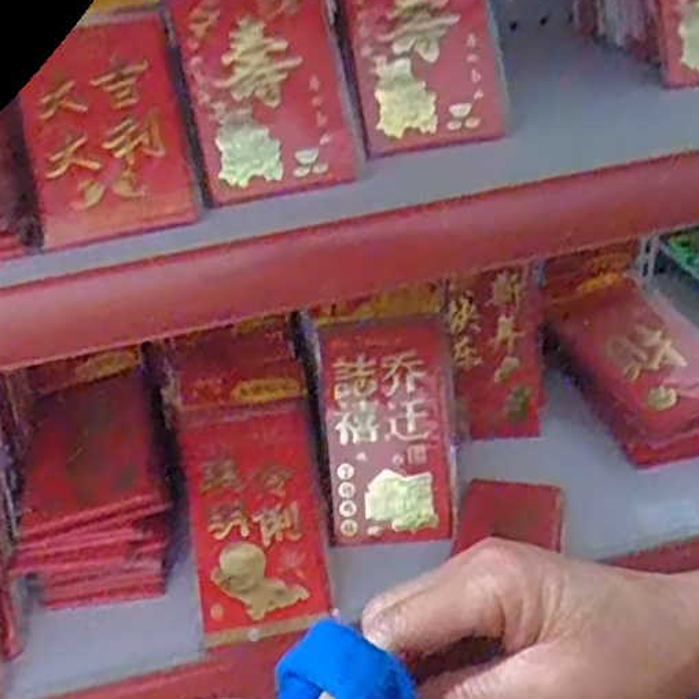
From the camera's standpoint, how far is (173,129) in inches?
17.63

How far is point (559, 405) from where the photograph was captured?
28.52 inches

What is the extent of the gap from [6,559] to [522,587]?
437mm

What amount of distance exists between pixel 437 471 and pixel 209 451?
172 millimetres

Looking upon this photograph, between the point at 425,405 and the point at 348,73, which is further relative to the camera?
the point at 425,405

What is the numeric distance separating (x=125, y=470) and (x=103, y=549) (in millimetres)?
58

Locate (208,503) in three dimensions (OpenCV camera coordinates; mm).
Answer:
(-103, 112, 621)

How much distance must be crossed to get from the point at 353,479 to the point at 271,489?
63mm

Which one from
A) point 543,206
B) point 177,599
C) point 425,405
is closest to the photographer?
point 177,599

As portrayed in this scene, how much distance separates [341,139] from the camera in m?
0.459

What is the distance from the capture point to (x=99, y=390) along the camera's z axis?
0.627 meters

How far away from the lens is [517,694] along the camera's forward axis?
29.7 centimetres

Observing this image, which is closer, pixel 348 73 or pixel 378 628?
pixel 378 628

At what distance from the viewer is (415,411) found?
0.655 metres

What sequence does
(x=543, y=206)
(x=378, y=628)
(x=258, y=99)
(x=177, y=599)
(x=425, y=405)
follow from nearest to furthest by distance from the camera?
(x=378, y=628)
(x=258, y=99)
(x=177, y=599)
(x=425, y=405)
(x=543, y=206)

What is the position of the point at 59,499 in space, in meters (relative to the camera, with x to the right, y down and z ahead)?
(-0.209, 0.108, 0.614)

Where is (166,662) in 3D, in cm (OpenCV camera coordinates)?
(-12.4, 21.2, 57.8)

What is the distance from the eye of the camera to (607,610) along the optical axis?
0.298m

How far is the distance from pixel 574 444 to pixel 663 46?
0.319 m

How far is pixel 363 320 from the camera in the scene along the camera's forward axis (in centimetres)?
66.0

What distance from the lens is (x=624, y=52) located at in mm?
631

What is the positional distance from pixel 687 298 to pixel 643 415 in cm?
183.1

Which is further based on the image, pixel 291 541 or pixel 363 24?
pixel 291 541
